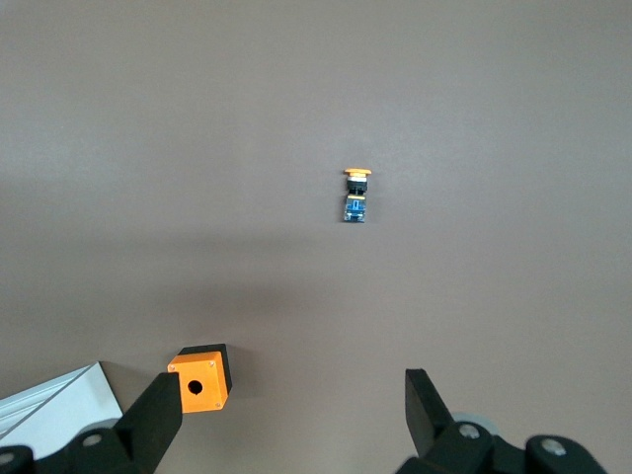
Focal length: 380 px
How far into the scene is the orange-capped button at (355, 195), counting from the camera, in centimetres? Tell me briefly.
From the lens, the orange-capped button at (355, 195) is about 54.6 cm away.

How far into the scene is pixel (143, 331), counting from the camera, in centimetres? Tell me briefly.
From the lens, pixel (143, 331) is about 60.9 cm away.

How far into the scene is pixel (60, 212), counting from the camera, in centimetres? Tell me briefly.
From the lens, pixel (60, 212) is about 58.6 cm away.

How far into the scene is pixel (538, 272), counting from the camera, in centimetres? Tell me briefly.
From the lens, pixel (538, 272) is about 58.7 cm away.

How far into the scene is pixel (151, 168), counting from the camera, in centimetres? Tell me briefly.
From the lens, pixel (151, 168) is about 57.6 cm away.

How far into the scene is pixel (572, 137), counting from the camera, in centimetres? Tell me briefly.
From the lens, pixel (572, 137) is about 56.1 cm away.

